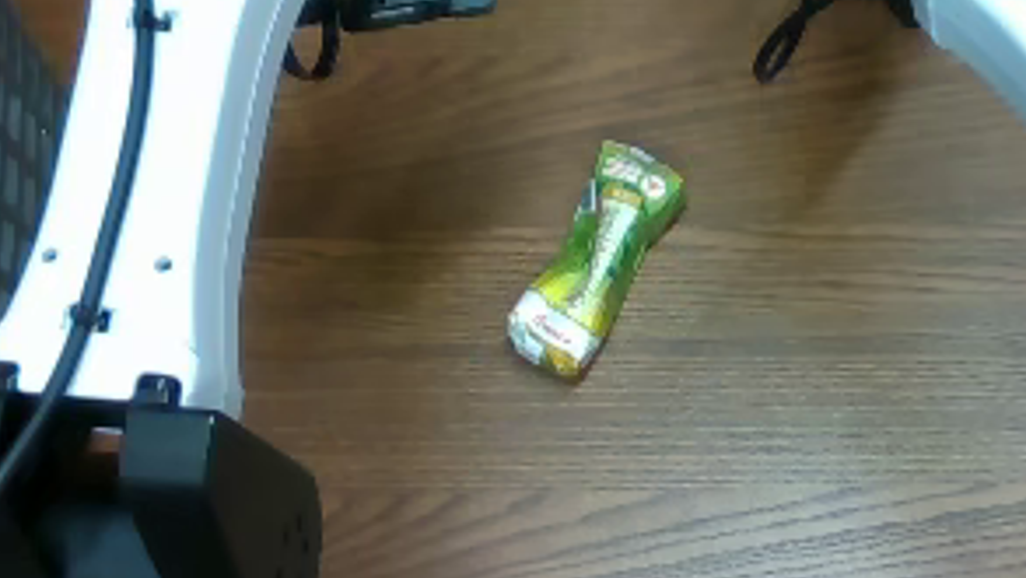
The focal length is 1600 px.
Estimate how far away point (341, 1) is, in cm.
68.3
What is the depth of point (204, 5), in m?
0.492
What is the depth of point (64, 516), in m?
0.502
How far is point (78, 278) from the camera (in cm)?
46.5
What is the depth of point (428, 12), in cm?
71.2
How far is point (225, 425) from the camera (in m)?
0.453
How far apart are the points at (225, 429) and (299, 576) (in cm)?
9.7
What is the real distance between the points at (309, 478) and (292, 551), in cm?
2.6
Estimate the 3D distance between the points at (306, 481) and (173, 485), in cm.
8.9
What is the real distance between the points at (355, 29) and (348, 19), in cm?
1.4
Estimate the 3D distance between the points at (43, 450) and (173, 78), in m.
0.131
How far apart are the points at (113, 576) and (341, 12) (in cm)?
28.7
